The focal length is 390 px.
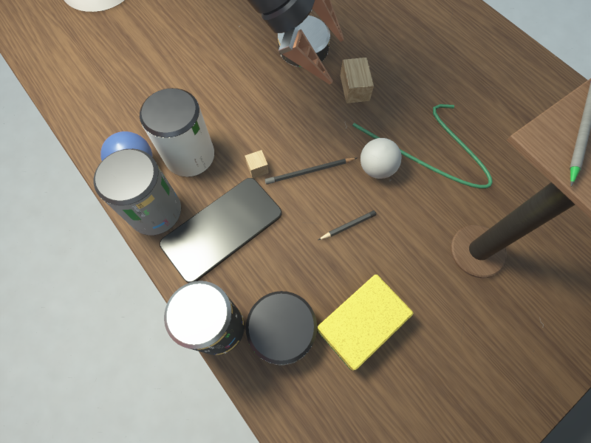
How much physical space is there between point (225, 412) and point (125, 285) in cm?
53.9

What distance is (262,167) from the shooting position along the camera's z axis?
1.829 ft

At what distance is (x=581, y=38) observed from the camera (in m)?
1.775

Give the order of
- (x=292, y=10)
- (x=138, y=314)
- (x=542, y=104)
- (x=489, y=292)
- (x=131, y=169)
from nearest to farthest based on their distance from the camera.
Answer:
(x=292, y=10)
(x=131, y=169)
(x=489, y=292)
(x=542, y=104)
(x=138, y=314)

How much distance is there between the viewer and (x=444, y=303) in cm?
51.1

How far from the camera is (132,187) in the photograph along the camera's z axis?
447 mm

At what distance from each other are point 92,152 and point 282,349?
0.406 meters

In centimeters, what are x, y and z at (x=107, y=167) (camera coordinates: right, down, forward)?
(-21.8, -6.2, 45.7)

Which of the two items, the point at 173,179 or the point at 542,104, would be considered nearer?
the point at 173,179

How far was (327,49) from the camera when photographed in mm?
644

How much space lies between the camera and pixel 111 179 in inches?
17.77

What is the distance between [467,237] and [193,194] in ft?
1.264

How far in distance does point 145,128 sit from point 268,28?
0.330 m

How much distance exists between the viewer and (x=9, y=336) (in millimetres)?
1289

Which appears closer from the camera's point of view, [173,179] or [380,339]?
[380,339]

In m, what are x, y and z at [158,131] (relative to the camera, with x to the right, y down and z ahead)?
(-0.165, -0.109, 0.475)

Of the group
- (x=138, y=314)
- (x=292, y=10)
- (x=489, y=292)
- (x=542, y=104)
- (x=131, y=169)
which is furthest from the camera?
(x=138, y=314)

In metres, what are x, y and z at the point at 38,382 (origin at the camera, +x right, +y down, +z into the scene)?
(-0.809, 0.507, 1.238)

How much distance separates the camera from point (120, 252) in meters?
1.395

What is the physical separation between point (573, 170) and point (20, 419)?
5.002 feet

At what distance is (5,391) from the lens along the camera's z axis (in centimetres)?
122.8

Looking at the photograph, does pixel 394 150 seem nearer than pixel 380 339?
No

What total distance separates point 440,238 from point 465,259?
41 millimetres
